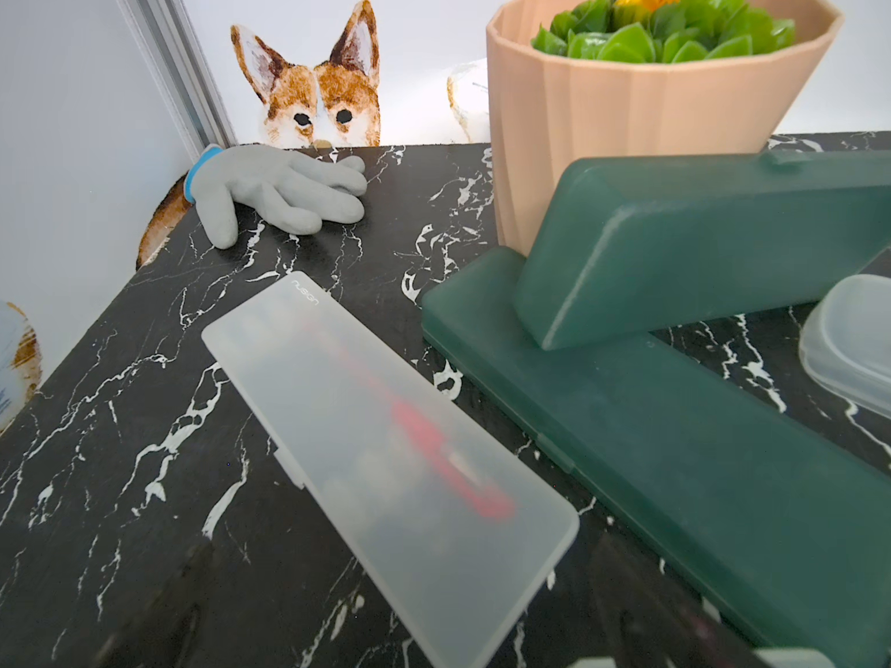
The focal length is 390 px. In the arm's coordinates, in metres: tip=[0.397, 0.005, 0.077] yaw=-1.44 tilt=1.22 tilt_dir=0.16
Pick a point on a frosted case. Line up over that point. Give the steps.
Frosted case: pixel (388, 469)
Where the gripper would land: (419, 598)
Offset right in the image ≈ -0.012 m
Offset up in the image ≈ 0.043 m
Image right, in the arm's axes = (cos(yaw), sin(yaw)) = (cos(-1.44), sin(-1.44)) = (0.130, -0.991)
Image up, in the arm's axes = (-sin(yaw), cos(yaw)) = (0.991, 0.130)
Move = offset right * image right + offset up * image up = -0.012 * (0.130, -0.991) + 0.043 * (0.991, 0.130) = (0.041, 0.017) m
Target = tip + move = (0.397, 0.005) + (0.041, 0.017) = (0.438, 0.022) m
Distance to move = sqrt(0.041^2 + 0.017^2) = 0.044 m
Lined up to begin with (within 0.02 m)? 0.044 >= 0.02, so no
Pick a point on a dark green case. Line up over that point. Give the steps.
Dark green case: pixel (706, 481)
Where the gripper would land: (419, 598)
Offset right in the image ≈ 0.103 m
Offset up in the image ≈ 0.030 m
Image right, in the arm's axes = (cos(yaw), sin(yaw)) = (cos(-1.44), sin(-1.44)) = (0.130, -0.991)
Image up, in the arm's axes = (-sin(yaw), cos(yaw)) = (0.991, 0.130)
Move = offset right * image right + offset up * image up = 0.103 * (0.130, -0.991) + 0.030 * (0.991, 0.130) = (0.043, -0.098) m
Target = tip + move = (0.397, 0.005) + (0.043, -0.098) = (0.440, -0.093) m
Distance to move = sqrt(0.043^2 + (-0.098)^2) = 0.107 m
Lined up to begin with (within 0.02 m)? 0.107 >= 0.02, so no
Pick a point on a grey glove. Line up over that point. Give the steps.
Grey glove: pixel (282, 192)
Where the gripper would land: (419, 598)
Offset right in the image ≈ -0.105 m
Offset up in the image ≈ 0.263 m
Image right, in the arm's axes = (cos(yaw), sin(yaw)) = (cos(-1.44), sin(-1.44)) = (0.130, -0.991)
Image up, in the arm's axes = (-sin(yaw), cos(yaw)) = (0.991, 0.130)
Move = offset right * image right + offset up * image up = -0.105 * (0.130, -0.991) + 0.263 * (0.991, 0.130) = (0.247, 0.138) m
Target = tip + move = (0.397, 0.005) + (0.247, 0.138) = (0.644, 0.143) m
Distance to move = sqrt(0.247^2 + 0.138^2) = 0.283 m
Lined up to begin with (within 0.02 m)? 0.283 >= 0.02, so no
